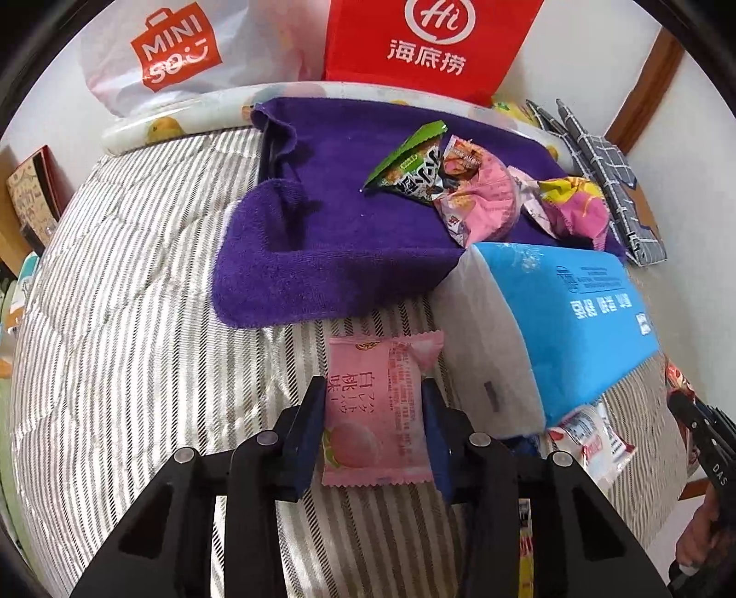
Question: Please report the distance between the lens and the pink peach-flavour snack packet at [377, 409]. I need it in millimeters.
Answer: 100 millimeters

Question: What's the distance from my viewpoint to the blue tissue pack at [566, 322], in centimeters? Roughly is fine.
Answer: 10 centimeters

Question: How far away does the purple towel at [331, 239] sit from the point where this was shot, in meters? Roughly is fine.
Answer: 0.17 meters

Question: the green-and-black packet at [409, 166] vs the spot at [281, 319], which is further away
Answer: The green-and-black packet at [409, 166]

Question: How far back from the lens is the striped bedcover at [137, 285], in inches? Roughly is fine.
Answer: 5 inches

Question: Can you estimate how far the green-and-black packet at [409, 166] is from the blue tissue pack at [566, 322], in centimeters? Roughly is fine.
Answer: 14 centimeters

